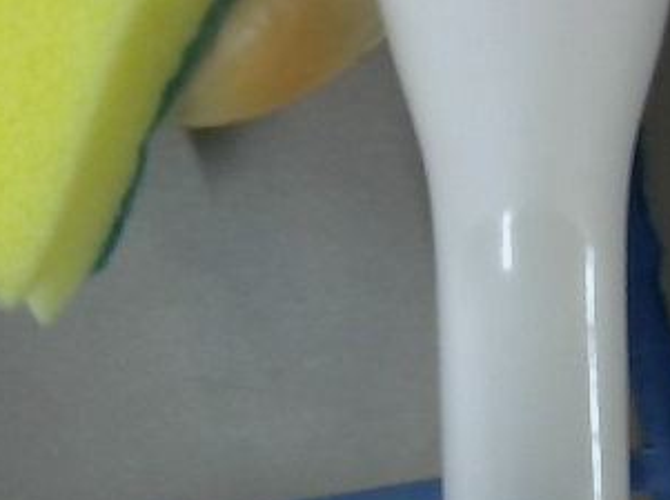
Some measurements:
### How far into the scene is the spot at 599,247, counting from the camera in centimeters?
About 12.1 cm from the camera.

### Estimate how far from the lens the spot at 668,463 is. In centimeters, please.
I'd estimate 18.1 cm.

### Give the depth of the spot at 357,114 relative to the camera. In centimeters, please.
Estimated at 17.4 cm.

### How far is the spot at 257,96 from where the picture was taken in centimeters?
It's roughly 14.6 cm from the lens.

